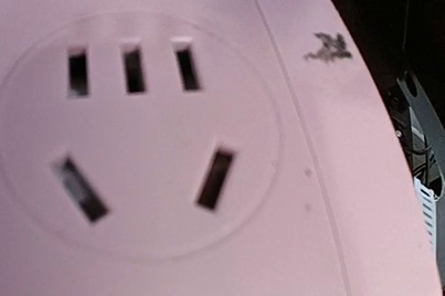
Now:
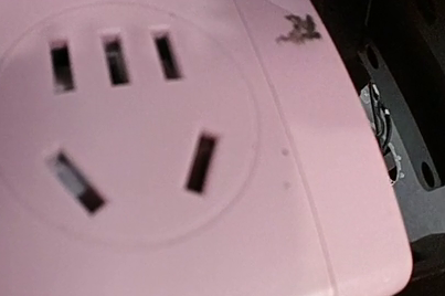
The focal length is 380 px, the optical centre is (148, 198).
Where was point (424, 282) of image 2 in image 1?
on the gripper
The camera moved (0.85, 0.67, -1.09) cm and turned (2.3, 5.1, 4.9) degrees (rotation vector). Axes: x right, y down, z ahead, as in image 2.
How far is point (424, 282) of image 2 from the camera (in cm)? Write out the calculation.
Match in image 1: it moves with the camera, so can't triangulate
Estimated depth: about 5.0 cm
